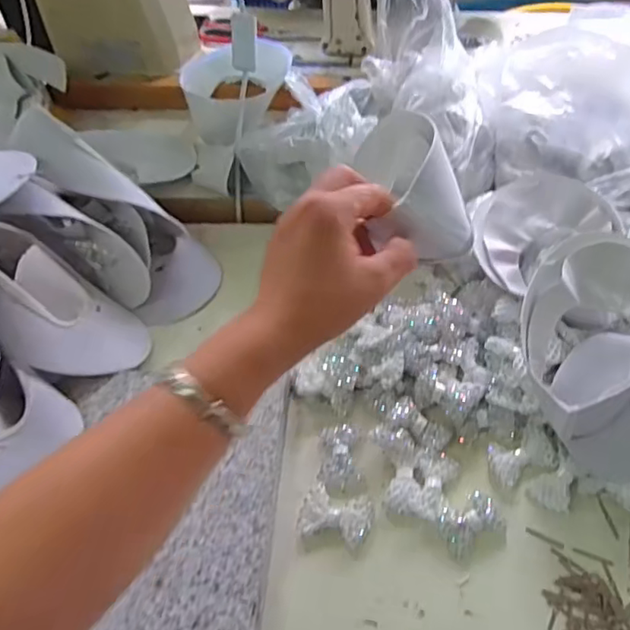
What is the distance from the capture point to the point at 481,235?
1.656 feet

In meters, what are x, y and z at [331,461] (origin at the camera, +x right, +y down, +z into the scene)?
(0.018, 0.116, 0.458)

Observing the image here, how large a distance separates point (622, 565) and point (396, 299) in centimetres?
29.9

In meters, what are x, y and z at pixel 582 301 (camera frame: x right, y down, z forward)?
(0.214, -0.011, 0.420)

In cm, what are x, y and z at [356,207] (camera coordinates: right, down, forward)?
(2.8, -6.4, 33.9)

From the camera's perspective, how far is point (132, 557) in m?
0.31

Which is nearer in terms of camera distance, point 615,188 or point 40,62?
point 615,188

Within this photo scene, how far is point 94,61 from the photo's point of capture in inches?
34.04

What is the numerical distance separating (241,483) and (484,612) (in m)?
0.20

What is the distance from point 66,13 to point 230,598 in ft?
2.54

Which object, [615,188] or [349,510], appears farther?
[615,188]

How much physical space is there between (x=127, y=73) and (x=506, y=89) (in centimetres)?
53.4

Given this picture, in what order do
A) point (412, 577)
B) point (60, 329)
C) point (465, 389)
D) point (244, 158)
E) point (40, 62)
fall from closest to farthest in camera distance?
point (412, 577)
point (465, 389)
point (60, 329)
point (244, 158)
point (40, 62)

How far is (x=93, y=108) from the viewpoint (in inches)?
32.76

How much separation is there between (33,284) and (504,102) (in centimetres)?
48.7

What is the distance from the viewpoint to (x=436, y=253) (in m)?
0.37

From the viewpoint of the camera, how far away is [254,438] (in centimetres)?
46.5

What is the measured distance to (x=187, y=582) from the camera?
0.40 m

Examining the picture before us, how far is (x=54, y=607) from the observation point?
287 mm

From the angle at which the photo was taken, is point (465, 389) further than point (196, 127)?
No

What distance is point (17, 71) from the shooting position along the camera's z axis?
73.8cm

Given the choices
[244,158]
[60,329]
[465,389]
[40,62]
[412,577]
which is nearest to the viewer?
[412,577]

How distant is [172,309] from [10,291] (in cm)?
16.3
